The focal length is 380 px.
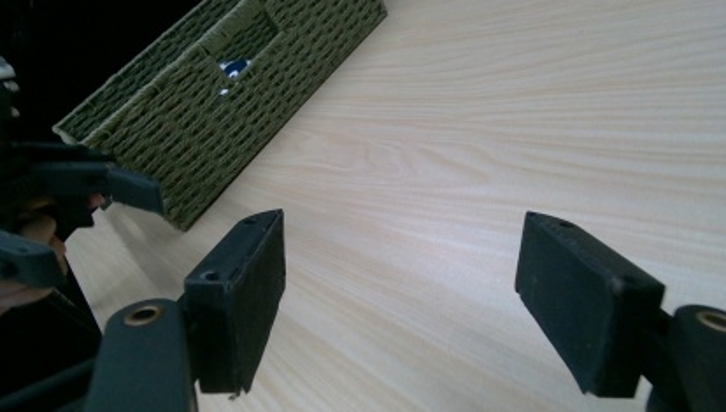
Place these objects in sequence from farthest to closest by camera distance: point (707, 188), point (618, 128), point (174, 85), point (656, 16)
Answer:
point (174, 85)
point (656, 16)
point (618, 128)
point (707, 188)

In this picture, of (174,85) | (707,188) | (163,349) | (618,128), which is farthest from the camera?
(174,85)

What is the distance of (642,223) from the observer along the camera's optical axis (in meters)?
0.172

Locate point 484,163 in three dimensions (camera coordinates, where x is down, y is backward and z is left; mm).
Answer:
(-27, -245, -79)

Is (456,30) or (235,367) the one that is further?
(456,30)

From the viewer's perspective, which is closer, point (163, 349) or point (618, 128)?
point (163, 349)

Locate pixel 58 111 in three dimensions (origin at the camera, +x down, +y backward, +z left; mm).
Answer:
(-229, -916, 734)

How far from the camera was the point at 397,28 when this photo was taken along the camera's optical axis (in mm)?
459

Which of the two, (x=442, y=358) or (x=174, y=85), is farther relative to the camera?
(x=174, y=85)

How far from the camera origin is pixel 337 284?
0.242m

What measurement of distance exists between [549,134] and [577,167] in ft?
0.112

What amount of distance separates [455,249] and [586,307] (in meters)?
0.142

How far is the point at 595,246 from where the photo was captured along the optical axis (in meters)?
0.079

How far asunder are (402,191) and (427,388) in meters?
0.132

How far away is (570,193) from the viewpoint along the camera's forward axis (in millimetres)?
200

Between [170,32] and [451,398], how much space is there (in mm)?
614

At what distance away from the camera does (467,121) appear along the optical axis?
11.04 inches

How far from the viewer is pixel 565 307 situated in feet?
0.263

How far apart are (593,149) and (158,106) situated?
352 millimetres

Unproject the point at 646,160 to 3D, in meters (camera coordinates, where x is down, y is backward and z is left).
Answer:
(-0.023, -0.191, -0.143)

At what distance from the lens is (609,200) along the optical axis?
0.187 meters

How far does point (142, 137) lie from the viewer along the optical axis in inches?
13.67

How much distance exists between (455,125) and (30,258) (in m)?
0.261
